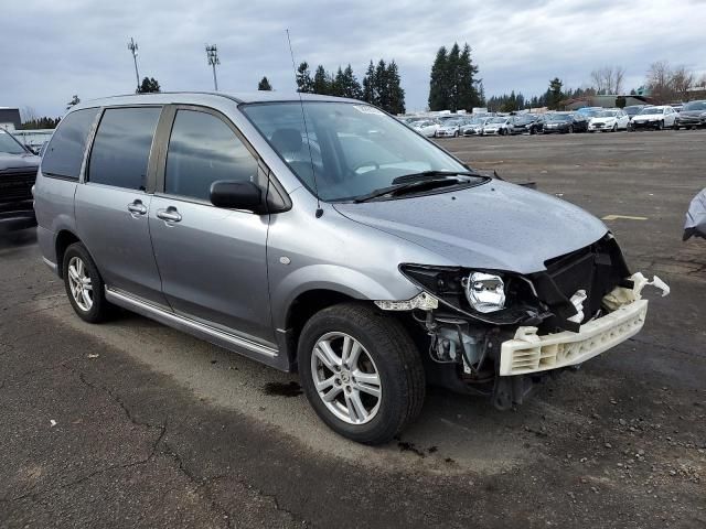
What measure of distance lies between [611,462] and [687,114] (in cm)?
3971

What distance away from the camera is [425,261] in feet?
9.19

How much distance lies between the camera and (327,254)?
3.07 m

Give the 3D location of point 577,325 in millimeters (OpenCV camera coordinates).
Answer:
(1091, 297, 2877)

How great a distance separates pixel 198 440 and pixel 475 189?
2299 millimetres

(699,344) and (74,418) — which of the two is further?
(699,344)

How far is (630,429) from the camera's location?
3262mm

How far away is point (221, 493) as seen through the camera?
2865mm

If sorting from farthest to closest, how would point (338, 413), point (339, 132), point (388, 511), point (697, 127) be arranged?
point (697, 127) > point (339, 132) > point (338, 413) > point (388, 511)

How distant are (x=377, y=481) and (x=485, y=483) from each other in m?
0.52

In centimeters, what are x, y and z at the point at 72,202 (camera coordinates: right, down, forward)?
(-234, -52, 493)

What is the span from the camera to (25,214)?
9.61m

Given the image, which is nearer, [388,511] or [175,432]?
[388,511]

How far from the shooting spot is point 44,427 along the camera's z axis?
3551 millimetres

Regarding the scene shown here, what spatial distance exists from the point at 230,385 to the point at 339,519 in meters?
1.60

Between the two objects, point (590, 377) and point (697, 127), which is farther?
point (697, 127)

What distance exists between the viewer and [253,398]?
3820mm

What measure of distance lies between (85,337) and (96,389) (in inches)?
44.3

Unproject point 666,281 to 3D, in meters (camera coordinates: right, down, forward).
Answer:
(3.02, 0.16, 5.69)

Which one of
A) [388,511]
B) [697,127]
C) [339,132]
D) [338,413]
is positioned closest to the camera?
[388,511]

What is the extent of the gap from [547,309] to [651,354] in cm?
181

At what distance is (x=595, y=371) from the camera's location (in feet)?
13.0

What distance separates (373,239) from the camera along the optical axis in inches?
116
